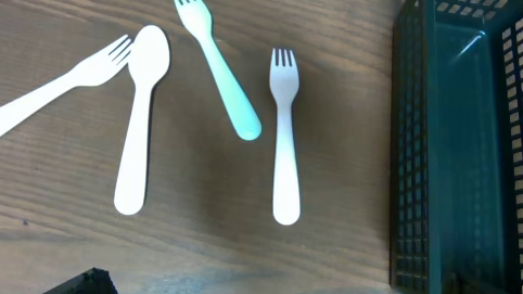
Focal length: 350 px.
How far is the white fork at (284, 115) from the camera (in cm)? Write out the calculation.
Physical size ≈ 15.8 cm
Opposite edges: (284, 50), (285, 225)
Size in the image = √((285 - 284)² + (225 - 50)²) = 175 px
Distance = focal length · physical size / size in the image = 350 · 15.8 / 175 = 31.6 cm
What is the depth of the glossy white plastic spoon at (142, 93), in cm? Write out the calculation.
Physical size ≈ 16.6 cm
Opposite edges: (121, 212), (155, 26)
Size in the image = √((155 - 121)² + (212 - 26)²) = 189 px
Distance = focal length · physical size / size in the image = 350 · 16.6 / 189 = 30.7 cm
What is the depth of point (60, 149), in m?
0.281
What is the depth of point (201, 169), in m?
0.290
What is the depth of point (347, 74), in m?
0.328
